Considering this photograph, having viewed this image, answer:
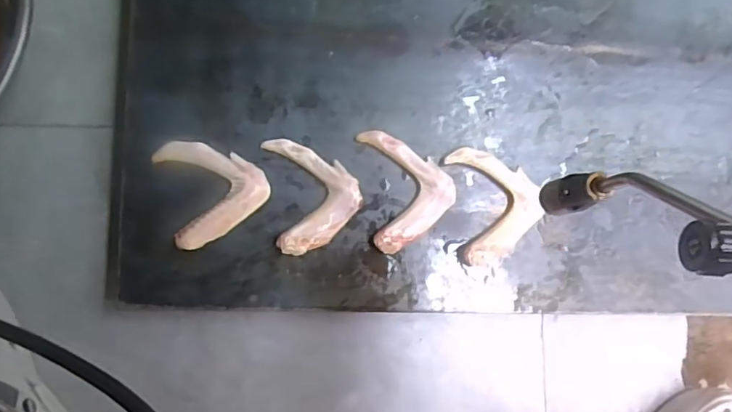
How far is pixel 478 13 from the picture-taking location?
598 millimetres

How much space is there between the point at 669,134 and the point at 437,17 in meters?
0.29

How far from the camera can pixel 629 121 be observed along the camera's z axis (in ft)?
2.04

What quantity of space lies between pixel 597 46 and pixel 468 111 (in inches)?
6.89

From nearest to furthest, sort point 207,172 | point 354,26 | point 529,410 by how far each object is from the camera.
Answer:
point 207,172, point 354,26, point 529,410

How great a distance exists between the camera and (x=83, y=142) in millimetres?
566

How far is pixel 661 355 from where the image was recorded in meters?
0.67

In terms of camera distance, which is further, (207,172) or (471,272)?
(471,272)

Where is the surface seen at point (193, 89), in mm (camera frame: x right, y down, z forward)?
(-168, -113, 527)

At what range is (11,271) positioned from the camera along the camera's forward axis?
0.53 metres

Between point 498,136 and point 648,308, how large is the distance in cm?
25.2

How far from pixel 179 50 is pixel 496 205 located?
35.6 cm

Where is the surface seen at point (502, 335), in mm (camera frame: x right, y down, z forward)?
(159, 151, 632)

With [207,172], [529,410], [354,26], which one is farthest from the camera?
[529,410]

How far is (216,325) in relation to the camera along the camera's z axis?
564 mm

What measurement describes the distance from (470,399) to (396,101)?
34.7 cm

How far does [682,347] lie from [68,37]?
79.4cm

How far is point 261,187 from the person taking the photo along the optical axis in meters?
0.52

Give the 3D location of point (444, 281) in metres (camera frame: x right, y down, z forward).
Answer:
(0.081, 0.078, 0.562)

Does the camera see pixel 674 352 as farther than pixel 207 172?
Yes

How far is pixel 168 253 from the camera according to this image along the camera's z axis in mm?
502

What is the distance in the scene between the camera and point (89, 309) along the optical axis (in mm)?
537

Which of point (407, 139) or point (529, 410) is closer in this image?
point (407, 139)
